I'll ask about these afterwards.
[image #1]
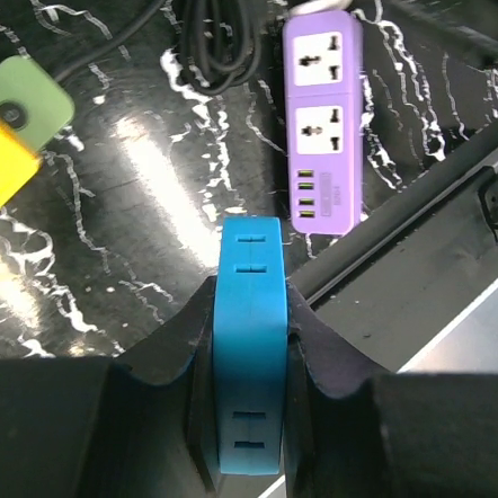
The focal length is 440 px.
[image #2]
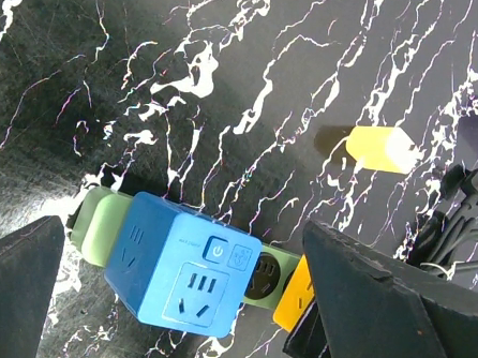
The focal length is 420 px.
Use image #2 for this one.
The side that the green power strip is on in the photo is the left.
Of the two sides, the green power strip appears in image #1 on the left.
